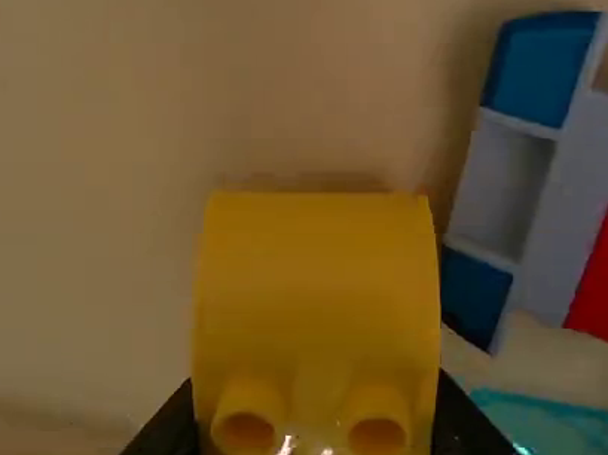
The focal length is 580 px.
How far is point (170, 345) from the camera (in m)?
0.11
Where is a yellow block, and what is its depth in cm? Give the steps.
Position in the image: (317, 335)
Endpoints: (193, 368), (437, 368)
Apparent span = 437 - 193 = 244 px
Actual span: about 3.1 cm
Depth = focal length * actual span / apparent span = 580 * 3.1 / 244 = 7.4 cm
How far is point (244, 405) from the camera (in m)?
0.07
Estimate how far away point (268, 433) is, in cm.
7.5
